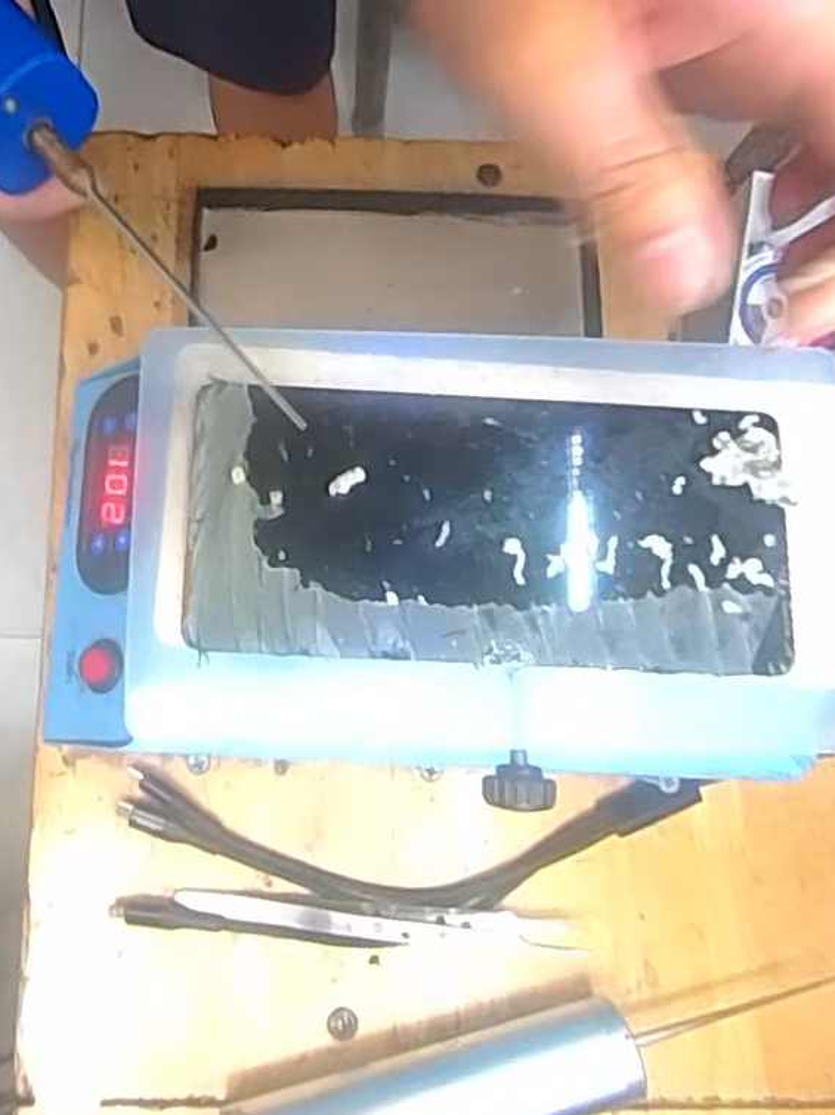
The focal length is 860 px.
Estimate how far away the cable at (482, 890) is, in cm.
32.2
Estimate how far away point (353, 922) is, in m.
0.312
